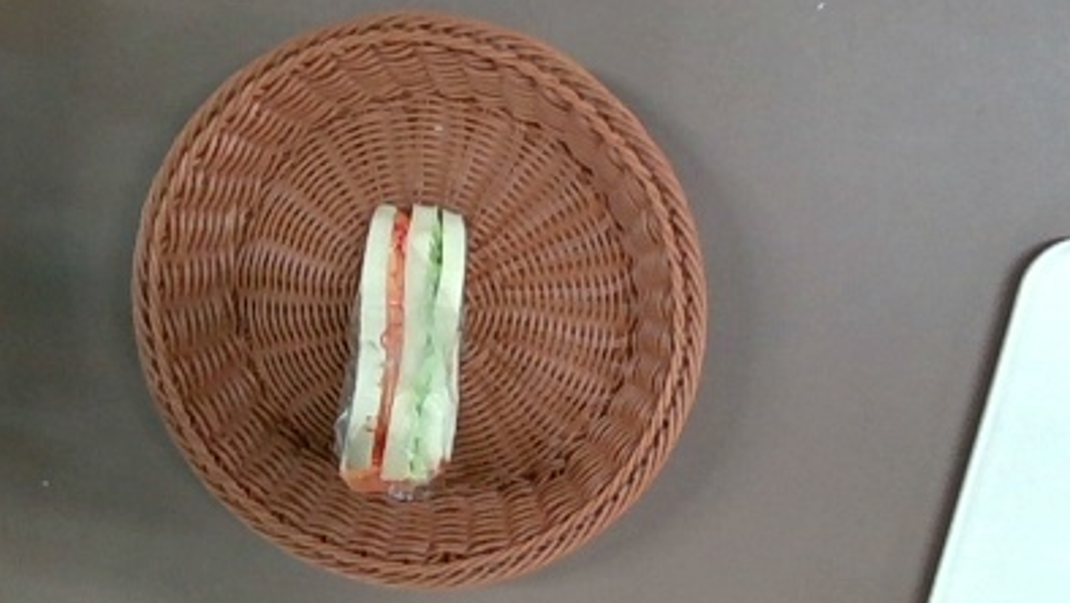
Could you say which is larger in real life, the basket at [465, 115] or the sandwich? basket
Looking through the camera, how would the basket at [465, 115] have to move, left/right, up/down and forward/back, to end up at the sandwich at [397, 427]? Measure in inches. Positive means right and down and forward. [-0.8, 6.2, -2.7]
